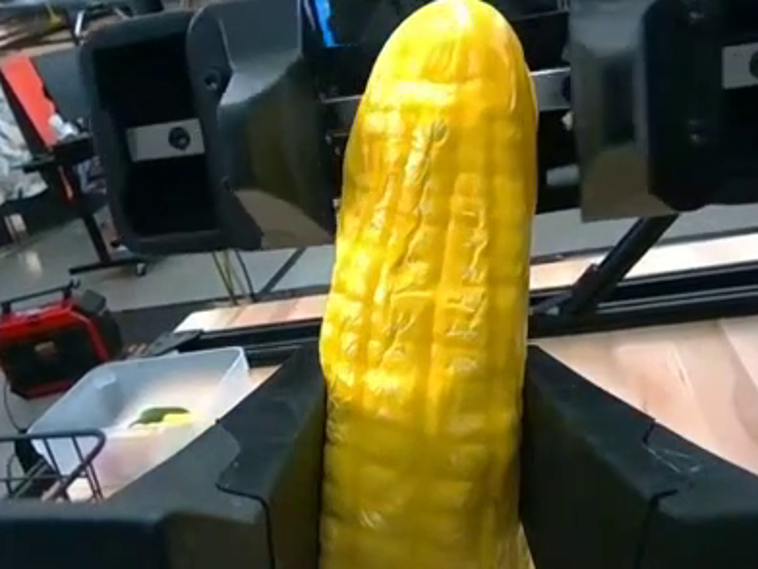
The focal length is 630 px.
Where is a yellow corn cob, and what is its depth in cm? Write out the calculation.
Pixel: (424, 316)
Endpoints: (330, 298), (527, 302)
Apparent span = √((527 − 330)² + (302 − 298)²) = 197 px
True span ≈ 2.8 cm
Depth = focal length × true span / apparent span = 630 × 2.8 / 197 = 9.0 cm
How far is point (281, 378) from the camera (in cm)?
9.1
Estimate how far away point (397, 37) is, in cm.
9.1
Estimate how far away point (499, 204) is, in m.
0.086
